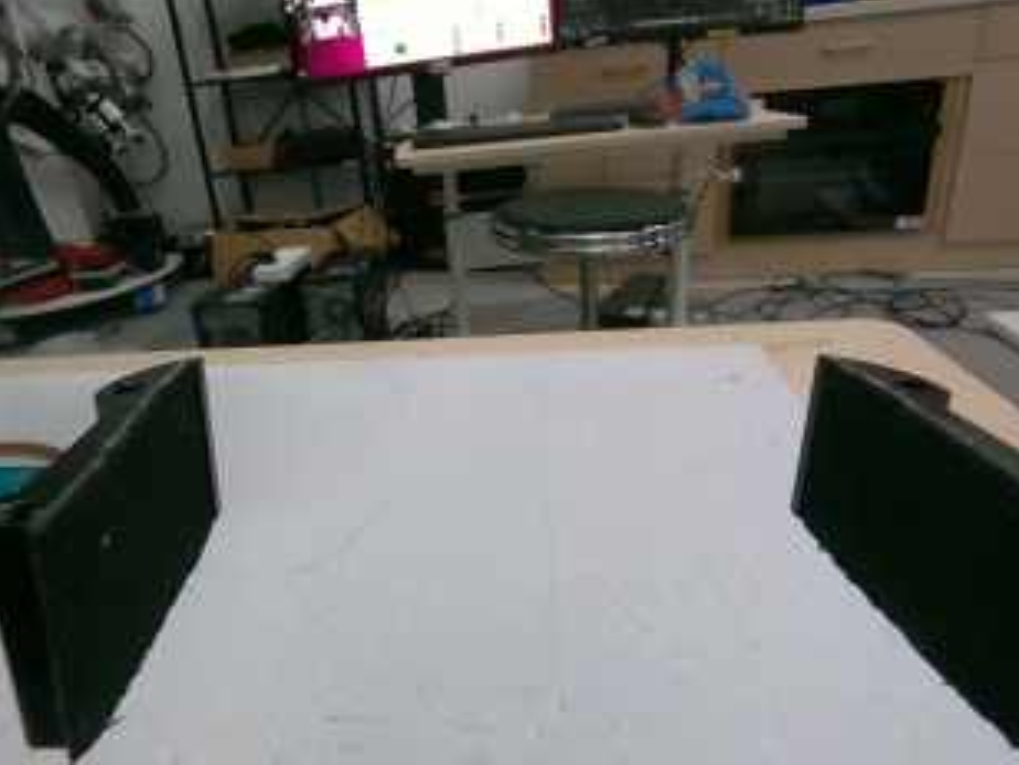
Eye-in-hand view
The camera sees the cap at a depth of 1.46 metres.
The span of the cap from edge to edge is 0.14 metres.
